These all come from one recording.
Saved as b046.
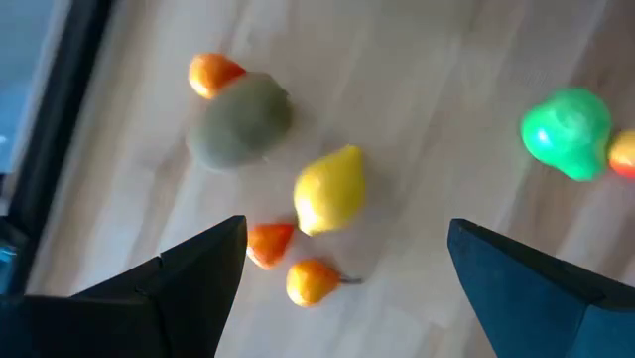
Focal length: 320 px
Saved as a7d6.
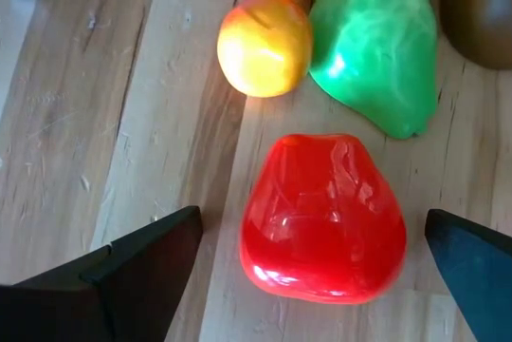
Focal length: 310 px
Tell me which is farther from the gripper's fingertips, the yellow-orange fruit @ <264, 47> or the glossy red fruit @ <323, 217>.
The yellow-orange fruit.
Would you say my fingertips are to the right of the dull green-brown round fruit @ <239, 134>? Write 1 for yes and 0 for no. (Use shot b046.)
1
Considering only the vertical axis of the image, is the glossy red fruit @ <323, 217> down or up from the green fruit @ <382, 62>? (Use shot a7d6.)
Down.
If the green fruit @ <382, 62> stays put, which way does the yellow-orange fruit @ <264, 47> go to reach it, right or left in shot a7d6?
Right.
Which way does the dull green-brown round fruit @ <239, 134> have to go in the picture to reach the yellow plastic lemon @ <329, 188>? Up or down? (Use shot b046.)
Down.
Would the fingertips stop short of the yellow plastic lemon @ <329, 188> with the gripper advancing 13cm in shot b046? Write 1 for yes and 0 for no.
0
